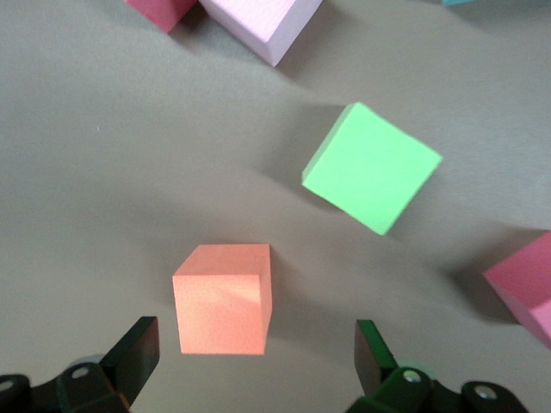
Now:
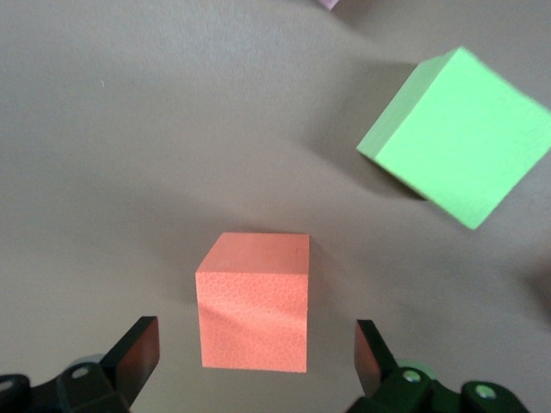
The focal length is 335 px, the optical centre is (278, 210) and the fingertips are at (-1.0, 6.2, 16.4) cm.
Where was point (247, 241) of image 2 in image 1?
[217, 251]
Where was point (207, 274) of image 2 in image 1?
[182, 277]
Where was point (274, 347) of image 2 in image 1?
[236, 334]
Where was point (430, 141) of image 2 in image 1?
[342, 170]
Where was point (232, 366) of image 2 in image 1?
[204, 352]
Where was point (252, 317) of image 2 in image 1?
[218, 311]
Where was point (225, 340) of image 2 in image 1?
[198, 330]
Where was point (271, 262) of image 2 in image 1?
[233, 266]
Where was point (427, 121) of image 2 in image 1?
[338, 156]
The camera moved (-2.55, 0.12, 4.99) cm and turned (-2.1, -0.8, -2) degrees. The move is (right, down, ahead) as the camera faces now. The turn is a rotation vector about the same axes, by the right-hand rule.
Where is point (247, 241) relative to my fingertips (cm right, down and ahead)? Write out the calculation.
Same point in image 1: (217, 251)
Lens distortion: small
With the camera's turn undone = (217, 251) rotated by (2.1, 0.8, 2) degrees = (221, 236)
Disparity in x = 221 - 247 = -26 px
Pixels from centre = 221 - 278 = -57 px
Depth = (focal length * move right - pixels from centre * move ahead) / disparity = (335 * (-2.55) - (-57) * 4.99) / (-26) = (-854.25 - (-284.43)) / (-26) = -569.82 / (-26) = 21.9 cm
Right of the camera = (x - centre x) * depth / focal length = (247 - 278) * 21.9 / 335 = -2.0 cm
Down from the camera = (y - centre y) * depth / focal length = (241 - 210) * 21.9 / 335 = 2.0 cm
From the fingertips = (right, down, depth) - fingertips = (-2.0, 2.0, 21.9) - (-1.0, 6.2, 16.4) = (-1.0, -4.2, 5.5) cm
Is that point where the fingertips would close? no
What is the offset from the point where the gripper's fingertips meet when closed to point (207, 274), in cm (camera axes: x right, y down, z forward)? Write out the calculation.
Same point in image 1: (182, 277)
Lens distortion: small, but the parallax is too slight for a reliable depth
Depth by eye: about 17.2 cm
Right of the camera = (x - centre x) * depth / focal length = (207 - 278) * 17.2 / 335 = -3.6 cm
Down from the camera = (y - centre y) * depth / focal length = (274 - 210) * 17.2 / 335 = 3.3 cm
From the fingertips = (right, down, depth) - fingertips = (-3.6, 3.3, 17.2) - (-1.0, 6.2, 16.4) = (-2.6, -2.9, 0.8) cm
Is that point where the fingertips would close? no
